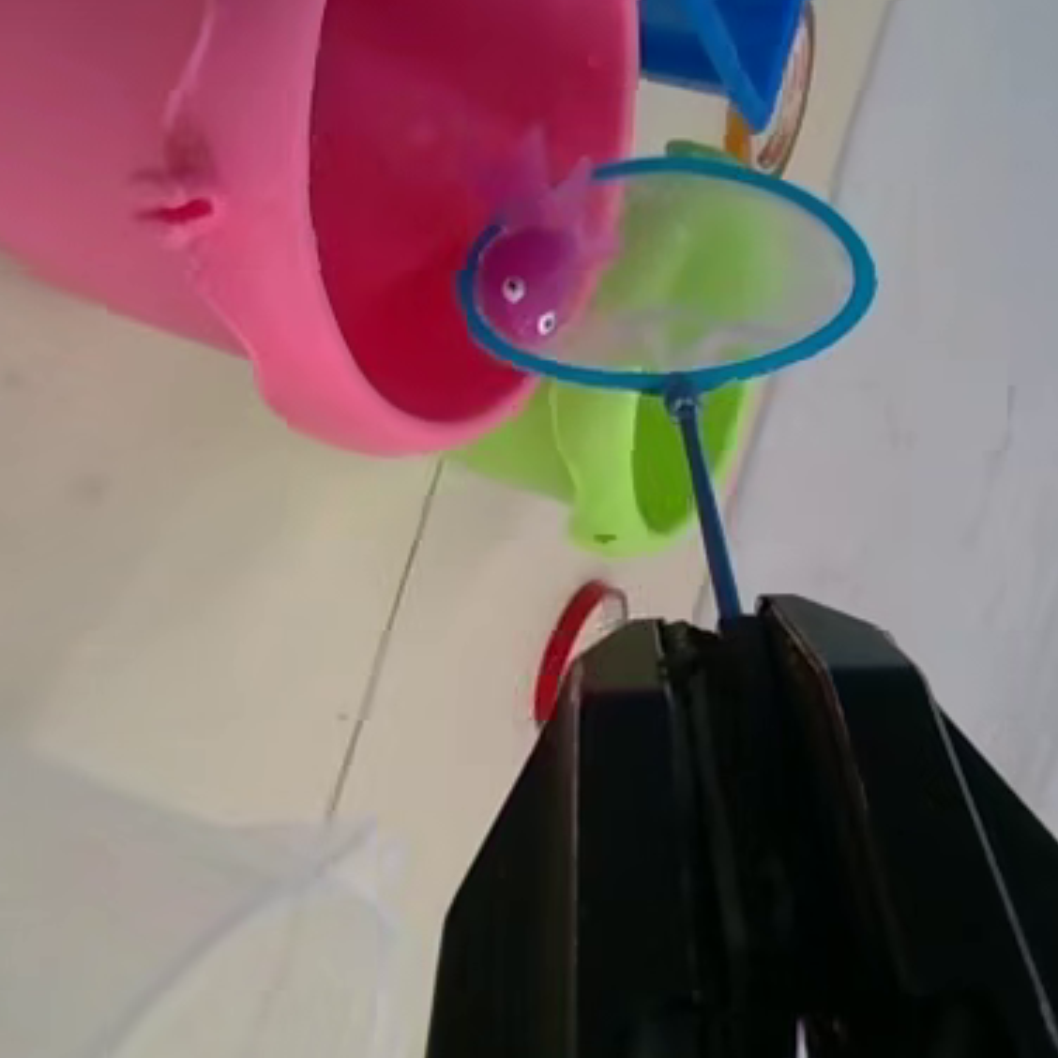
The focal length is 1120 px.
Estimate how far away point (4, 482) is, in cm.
23.9
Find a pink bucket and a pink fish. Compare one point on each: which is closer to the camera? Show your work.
Pink bucket: at (232, 122), depth ≈ 14.5 cm
Pink fish: at (544, 254), depth ≈ 20.1 cm
Comparison: 14.5 < 20.1
Answer: pink bucket
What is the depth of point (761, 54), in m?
0.36
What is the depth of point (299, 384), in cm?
18.2
